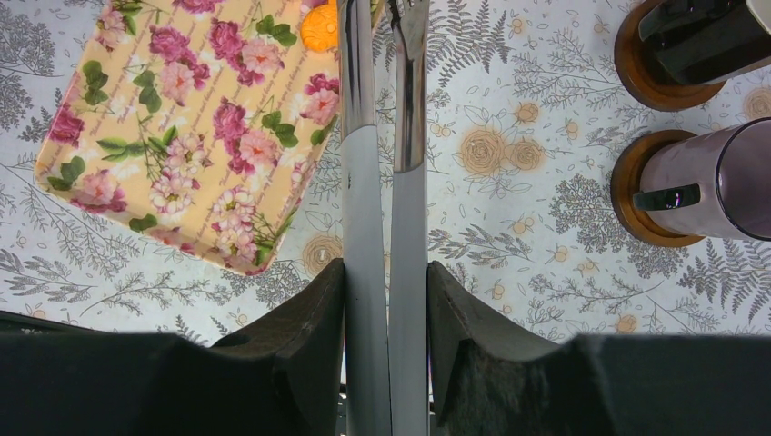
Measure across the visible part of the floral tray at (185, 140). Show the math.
Real size ≈ 21.0 cm
Edge pixels: (83, 58), (317, 158)
Size in the image = √((317 - 83)² + (158 - 58)²) = 254 px
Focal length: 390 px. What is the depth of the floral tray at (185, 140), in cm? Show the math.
Distance = focal length × real size / size in the image = 390 × 21.0 / 254 = 32.2 cm
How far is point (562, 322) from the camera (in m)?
0.365
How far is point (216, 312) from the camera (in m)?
0.347
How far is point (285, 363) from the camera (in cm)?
6.1
